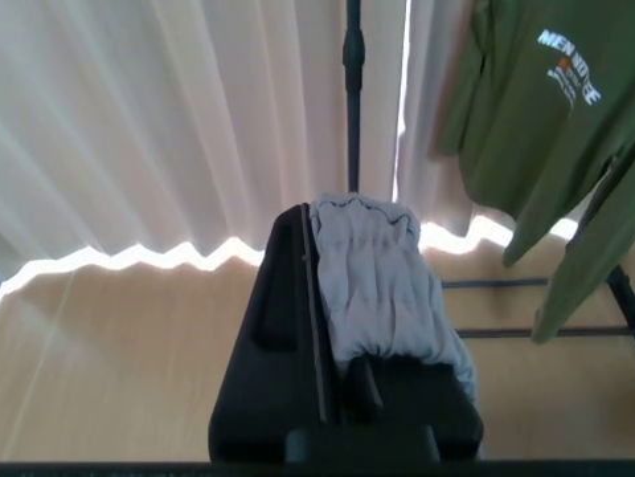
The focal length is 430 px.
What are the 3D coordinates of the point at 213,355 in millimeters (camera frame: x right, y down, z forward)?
(-297, 331, 1192)

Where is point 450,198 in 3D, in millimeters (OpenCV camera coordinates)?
(365, -113, 1223)

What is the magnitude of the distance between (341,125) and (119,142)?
54.9cm

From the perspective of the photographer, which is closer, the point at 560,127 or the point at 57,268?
the point at 560,127

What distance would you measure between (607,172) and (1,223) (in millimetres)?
1518

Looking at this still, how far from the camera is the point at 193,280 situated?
135.7cm

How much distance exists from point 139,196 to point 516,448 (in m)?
1.14

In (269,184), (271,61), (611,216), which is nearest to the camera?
(611,216)

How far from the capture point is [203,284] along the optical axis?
134.4 centimetres

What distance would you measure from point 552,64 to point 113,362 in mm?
1250

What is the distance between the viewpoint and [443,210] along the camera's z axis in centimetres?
126.0

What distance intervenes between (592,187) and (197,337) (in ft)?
3.33

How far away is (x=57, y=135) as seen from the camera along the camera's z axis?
1000 mm

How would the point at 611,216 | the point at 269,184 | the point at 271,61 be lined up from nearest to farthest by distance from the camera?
1. the point at 611,216
2. the point at 271,61
3. the point at 269,184

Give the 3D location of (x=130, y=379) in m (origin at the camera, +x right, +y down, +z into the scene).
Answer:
(-0.529, 0.397, 1.165)

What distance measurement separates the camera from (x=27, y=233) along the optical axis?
4.240ft

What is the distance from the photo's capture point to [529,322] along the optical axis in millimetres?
1174

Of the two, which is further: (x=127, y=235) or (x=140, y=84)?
(x=127, y=235)

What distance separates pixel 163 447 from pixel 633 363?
118.2cm

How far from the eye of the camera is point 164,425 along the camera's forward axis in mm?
1082

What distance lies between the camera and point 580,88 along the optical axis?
628mm

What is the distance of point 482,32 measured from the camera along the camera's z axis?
779mm

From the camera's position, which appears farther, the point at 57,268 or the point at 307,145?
the point at 57,268
